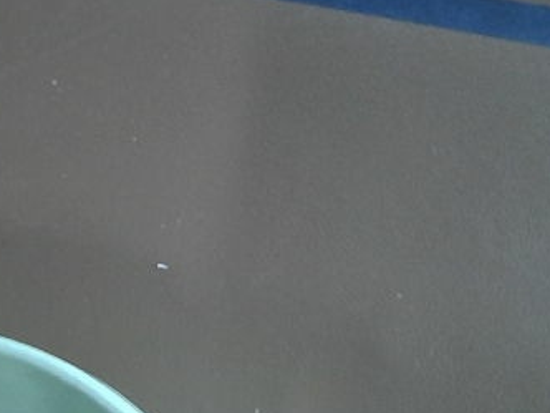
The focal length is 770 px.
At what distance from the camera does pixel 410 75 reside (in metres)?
0.206

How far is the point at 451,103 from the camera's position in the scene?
0.670ft

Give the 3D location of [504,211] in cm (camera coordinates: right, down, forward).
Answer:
(5.7, 0.2, 20.0)

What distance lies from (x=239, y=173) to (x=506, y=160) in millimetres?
67

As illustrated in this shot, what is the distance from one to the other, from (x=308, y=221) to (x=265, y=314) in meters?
0.027

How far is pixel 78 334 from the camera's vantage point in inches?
7.89

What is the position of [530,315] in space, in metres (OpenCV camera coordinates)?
(0.063, 0.027, 0.196)

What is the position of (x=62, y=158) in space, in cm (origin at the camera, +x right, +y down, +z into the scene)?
(-5.9, -1.3, 20.8)

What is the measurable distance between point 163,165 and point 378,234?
0.060m

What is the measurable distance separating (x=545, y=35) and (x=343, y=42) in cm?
5.0

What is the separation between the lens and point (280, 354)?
19.7cm

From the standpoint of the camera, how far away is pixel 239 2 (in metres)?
0.211

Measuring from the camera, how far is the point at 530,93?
0.204 metres

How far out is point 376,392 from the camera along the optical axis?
0.195m

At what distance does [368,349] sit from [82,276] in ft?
0.256

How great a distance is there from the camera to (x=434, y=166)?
202 mm

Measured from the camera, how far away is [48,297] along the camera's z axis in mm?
202
